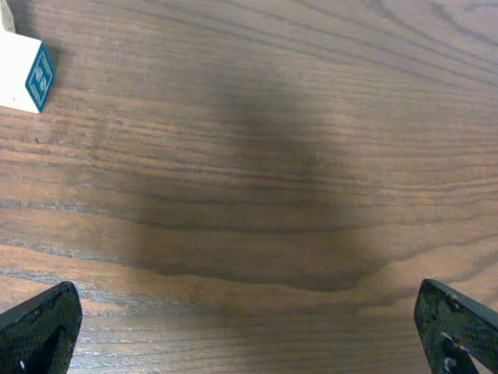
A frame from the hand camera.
Quick check: fingertips to the cube located at (6, 68), along the approach axis, how far? (in meters)
=> About 0.109 m
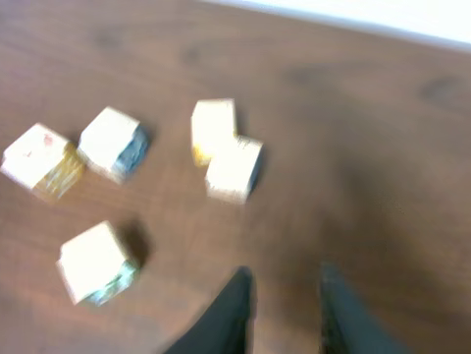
Quick check: fingertips to the cube located at (42, 163), along the approach axis, how far? (in meters)
=> About 0.127 m
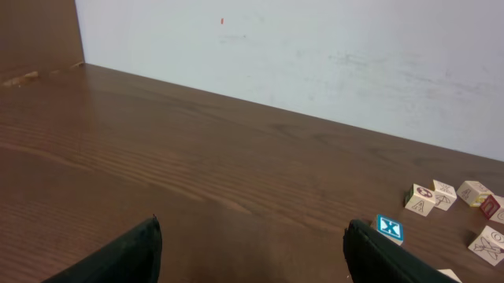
Quick check: fingertips to the blue-faced cube located at (387, 226), along the approach axis, how far? (in meters)
=> About 0.155 m
